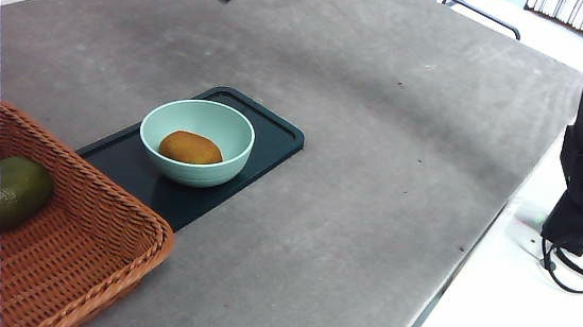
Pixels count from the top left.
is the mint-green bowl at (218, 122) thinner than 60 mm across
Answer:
No.
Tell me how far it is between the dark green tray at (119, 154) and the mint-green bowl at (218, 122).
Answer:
About 120 mm.
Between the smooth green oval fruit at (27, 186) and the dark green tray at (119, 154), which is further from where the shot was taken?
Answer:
The dark green tray.
